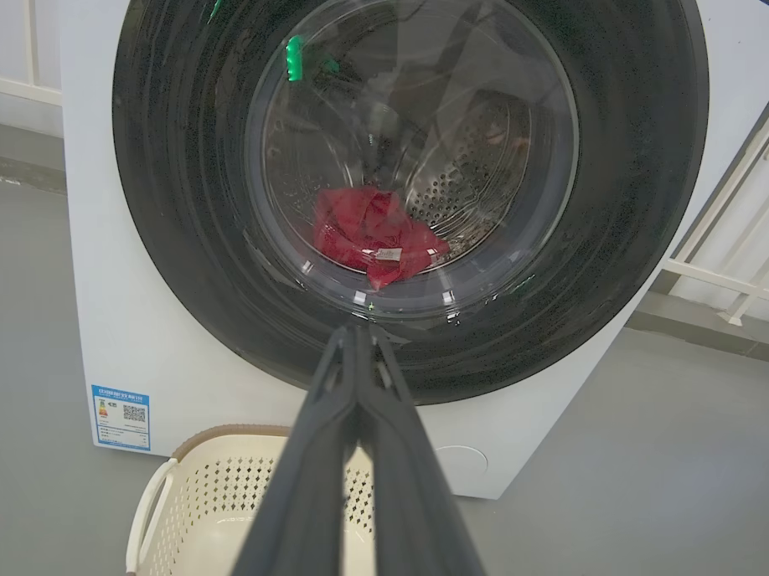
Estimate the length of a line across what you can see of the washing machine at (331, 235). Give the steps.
True size: about 53.3 cm
Edges: (71, 235), (680, 235)
Apparent size = 680 - 71 = 609 px
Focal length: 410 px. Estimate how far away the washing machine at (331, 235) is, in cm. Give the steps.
Distance = focal length * true size / apparent size = 410 * 53.3 / 609 = 35.9 cm
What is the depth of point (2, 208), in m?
0.856
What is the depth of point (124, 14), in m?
0.274
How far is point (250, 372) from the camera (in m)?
0.444
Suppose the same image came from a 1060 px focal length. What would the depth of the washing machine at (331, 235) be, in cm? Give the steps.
Distance = focal length * true size / apparent size = 1060 * 53.3 / 609 = 92.8 cm
